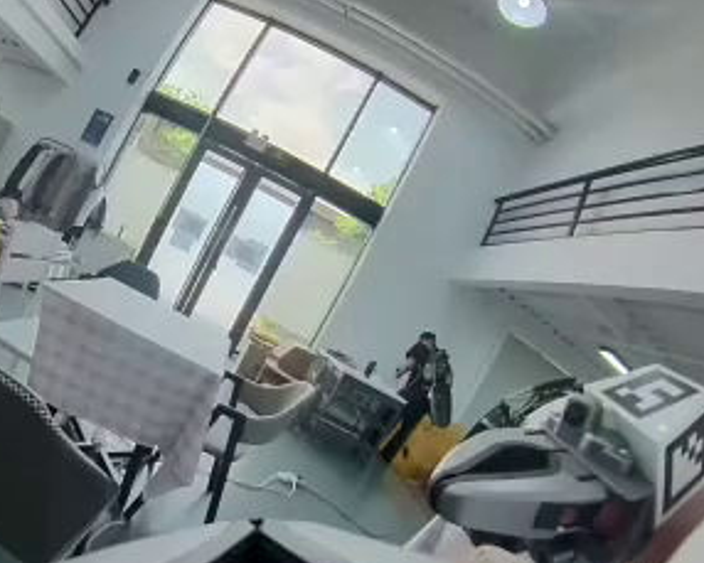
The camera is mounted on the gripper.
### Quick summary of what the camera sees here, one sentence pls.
A tilted view of a bright, high-ceilinged room with tall windows and glass doors, furniture, a person in dark clothes near the back, and a gripper-like device with black-and-white markers at the lower right.

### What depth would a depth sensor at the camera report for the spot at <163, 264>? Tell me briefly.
Depth: 4.4 m.

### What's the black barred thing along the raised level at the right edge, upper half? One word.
Railing

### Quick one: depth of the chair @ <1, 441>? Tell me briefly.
0.3 m from the camera.

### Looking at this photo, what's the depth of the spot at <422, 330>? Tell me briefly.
Roughly 4.9 m from the viewpoint.

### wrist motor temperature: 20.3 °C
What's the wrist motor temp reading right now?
The wrist motor temperature reads 20.3 °C.

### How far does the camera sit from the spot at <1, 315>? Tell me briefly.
1.9 m, roughly.

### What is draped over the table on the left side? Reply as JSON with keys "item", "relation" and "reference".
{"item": "checkered cloth", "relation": "on", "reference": "table"}

